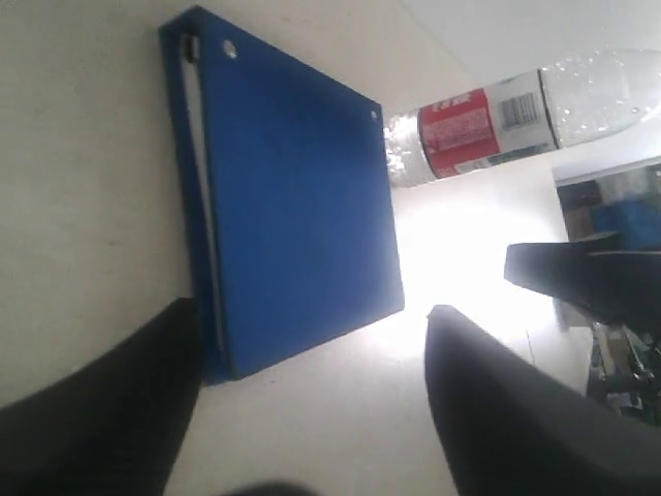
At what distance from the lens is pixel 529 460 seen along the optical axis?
0.072 m

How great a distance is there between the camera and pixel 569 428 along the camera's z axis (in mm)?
68

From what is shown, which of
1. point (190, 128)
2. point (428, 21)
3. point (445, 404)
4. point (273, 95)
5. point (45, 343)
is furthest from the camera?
point (428, 21)

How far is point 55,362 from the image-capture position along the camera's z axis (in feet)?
0.498

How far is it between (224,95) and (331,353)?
0.151 metres

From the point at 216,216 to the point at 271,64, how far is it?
3.71 inches

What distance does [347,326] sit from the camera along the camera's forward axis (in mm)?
267

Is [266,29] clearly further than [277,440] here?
Yes

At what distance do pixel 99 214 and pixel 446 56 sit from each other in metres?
0.651

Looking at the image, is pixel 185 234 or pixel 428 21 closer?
pixel 185 234

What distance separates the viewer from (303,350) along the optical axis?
23.0 centimetres

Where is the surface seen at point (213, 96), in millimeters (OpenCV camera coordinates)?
(-47, -53, 210)

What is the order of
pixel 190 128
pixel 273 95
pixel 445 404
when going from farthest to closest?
pixel 273 95, pixel 190 128, pixel 445 404

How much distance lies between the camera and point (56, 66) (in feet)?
0.574

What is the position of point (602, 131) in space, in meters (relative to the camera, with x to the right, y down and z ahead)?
(0.195, -0.066, 0.364)

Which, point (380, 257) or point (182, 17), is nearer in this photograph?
point (182, 17)

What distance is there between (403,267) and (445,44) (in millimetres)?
451

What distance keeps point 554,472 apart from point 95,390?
0.208 feet

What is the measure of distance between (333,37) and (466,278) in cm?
31.0

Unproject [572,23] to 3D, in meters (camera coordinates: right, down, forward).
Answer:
(0.360, -0.296, 0.756)

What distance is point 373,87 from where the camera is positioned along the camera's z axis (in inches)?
17.27

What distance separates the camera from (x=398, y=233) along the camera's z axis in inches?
16.35

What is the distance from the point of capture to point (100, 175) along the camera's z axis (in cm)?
18.0
